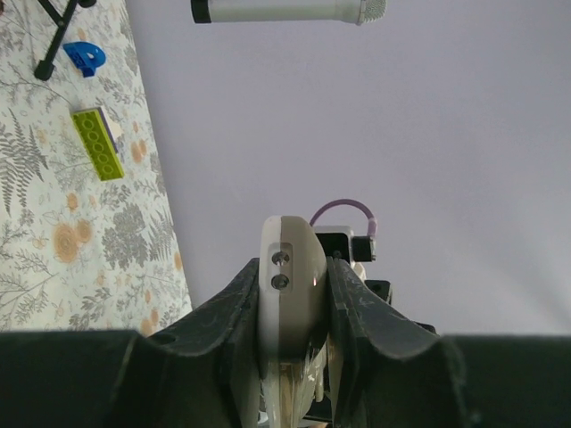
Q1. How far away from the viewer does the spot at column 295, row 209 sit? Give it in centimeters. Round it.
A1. 84 centimeters

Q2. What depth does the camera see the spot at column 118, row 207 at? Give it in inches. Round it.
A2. 23 inches

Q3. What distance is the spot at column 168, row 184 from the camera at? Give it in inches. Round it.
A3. 33 inches

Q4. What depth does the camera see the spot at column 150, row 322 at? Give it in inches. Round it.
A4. 25 inches

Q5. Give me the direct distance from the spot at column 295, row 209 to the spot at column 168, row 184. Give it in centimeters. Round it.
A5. 28 centimeters

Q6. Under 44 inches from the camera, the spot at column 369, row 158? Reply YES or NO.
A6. YES

